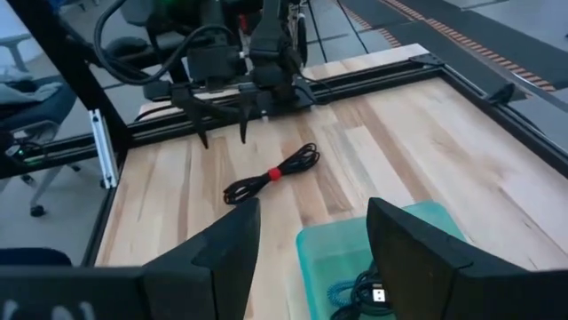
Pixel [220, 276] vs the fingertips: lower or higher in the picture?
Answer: lower
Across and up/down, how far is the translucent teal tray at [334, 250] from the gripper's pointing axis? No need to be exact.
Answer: right 5 centimeters, then down 19 centimeters
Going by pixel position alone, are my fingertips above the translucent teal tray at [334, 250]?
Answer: yes
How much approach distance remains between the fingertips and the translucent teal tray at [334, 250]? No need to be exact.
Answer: 22 centimeters
